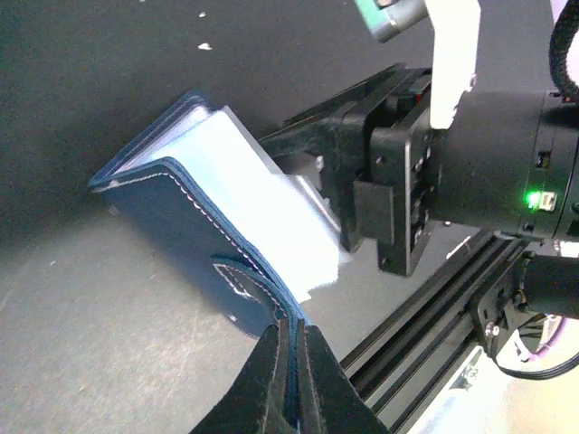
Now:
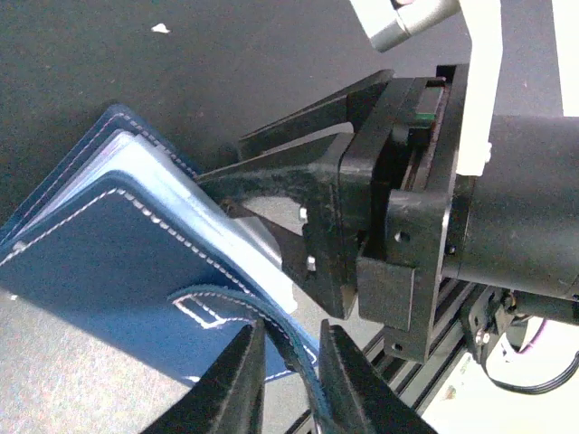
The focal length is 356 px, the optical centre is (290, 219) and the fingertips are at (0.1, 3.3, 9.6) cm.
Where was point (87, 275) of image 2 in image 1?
[159, 219]
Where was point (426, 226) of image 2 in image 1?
[396, 150]
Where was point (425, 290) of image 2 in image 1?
[400, 205]
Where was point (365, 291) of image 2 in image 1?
[360, 212]
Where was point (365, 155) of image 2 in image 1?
[362, 111]
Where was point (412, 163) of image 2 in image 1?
[398, 121]
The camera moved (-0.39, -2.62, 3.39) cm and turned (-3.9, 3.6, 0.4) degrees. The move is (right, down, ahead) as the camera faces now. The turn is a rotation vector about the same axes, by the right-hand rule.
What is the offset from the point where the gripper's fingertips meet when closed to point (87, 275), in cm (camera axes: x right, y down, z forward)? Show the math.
Match in image 1: (159, 219)
Lens distortion: small
Corrected for the turn = (159, 219) rotated by (3.9, -3.6, -0.4) degrees = (133, 195)
Disparity in y = 195 - 275 = -80 px
Pixels from centre = 195 - 219 = -24 px
Depth = (focal length * move down - pixels from centre * move ahead) / disparity = (356 * (-2.62) - (-24) * 3.39) / (-80) = (-932.72 - (-81.36)) / (-80) = -851.36 / (-80) = 10.6 cm
Right of the camera = (x - centre x) * depth / focal length = (87 - 290) * 10.6 / 356 = -6.0 cm
Down from the camera = (y - centre y) * depth / focal length = (275 - 219) * 10.6 / 356 = 1.7 cm
From the fingertips = (right, down, depth) - fingertips = (-6.0, 1.7, 10.6) - (0.1, 3.3, 9.6) = (-6.1, -1.6, 1.0) cm
Between the fingers? no
